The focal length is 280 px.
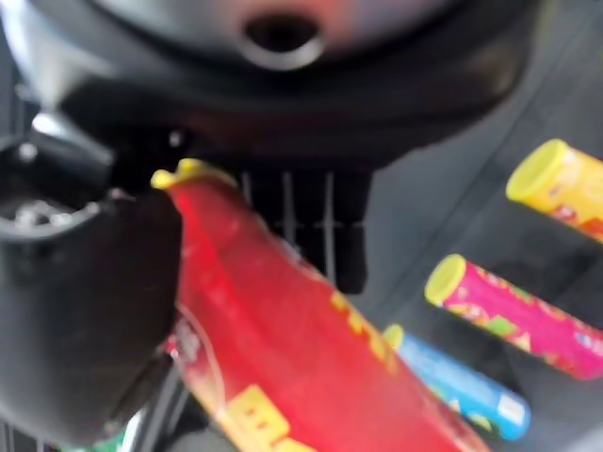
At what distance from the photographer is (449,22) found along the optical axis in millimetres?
47

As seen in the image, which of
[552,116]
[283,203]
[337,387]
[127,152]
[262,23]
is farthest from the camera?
[552,116]

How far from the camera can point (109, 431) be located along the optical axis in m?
0.078

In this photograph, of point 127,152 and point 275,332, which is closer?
point 127,152

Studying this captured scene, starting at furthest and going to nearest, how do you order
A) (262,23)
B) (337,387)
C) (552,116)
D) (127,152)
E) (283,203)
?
(552,116)
(283,203)
(337,387)
(127,152)
(262,23)

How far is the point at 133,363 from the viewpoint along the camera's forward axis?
0.250ft

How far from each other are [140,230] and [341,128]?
0.174ft

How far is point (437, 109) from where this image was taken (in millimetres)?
59

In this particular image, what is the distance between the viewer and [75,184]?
64 mm

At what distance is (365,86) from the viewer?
0.178ft

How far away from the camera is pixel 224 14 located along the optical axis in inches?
1.82

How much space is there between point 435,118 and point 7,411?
0.396 feet

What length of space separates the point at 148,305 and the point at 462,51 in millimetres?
89

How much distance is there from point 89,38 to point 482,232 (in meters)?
0.527

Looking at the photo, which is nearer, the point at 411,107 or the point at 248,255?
the point at 411,107

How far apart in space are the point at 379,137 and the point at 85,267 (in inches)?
2.82

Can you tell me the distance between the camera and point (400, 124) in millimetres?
63

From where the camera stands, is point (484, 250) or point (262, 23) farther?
point (484, 250)

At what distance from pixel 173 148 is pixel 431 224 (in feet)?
1.596

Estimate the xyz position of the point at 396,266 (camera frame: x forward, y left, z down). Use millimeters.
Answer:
(527, -177, 57)

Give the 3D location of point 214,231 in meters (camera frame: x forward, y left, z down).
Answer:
(0.091, 0.028, -0.001)

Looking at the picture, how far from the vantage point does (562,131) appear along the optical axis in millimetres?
392

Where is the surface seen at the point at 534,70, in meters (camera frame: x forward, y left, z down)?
(0.388, -0.323, -0.228)
